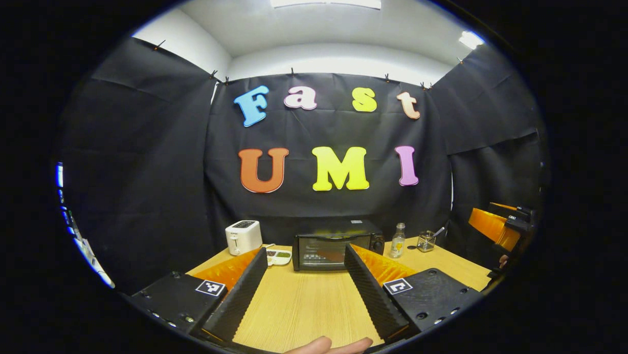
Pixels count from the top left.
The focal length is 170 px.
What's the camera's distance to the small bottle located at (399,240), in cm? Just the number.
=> 58.0
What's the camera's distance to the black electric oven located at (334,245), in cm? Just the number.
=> 53.2
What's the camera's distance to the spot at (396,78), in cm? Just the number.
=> 106.2
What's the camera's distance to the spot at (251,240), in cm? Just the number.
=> 66.9
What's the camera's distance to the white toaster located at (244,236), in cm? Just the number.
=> 63.0
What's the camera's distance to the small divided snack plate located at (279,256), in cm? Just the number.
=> 64.9
